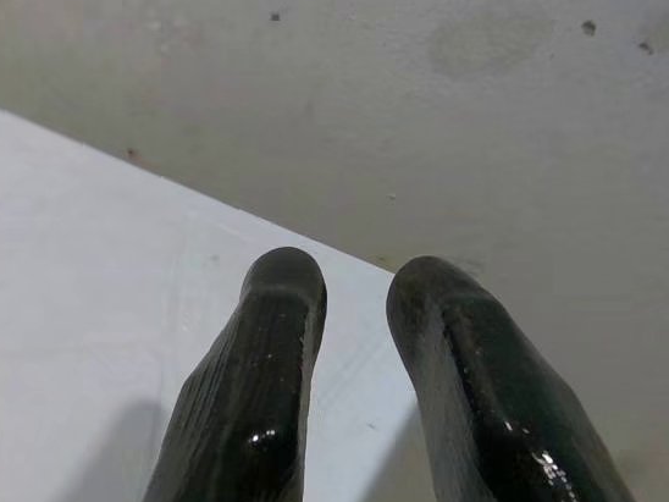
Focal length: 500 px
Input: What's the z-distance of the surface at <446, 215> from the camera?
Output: 0.406 m
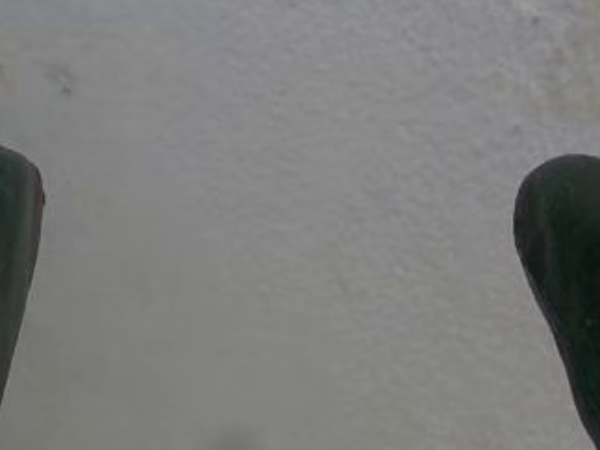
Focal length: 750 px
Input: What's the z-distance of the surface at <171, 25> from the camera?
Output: 0.288 m
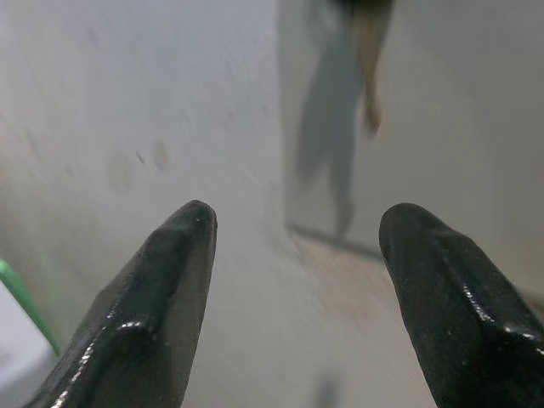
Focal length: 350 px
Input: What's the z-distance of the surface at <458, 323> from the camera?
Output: 0.063 m
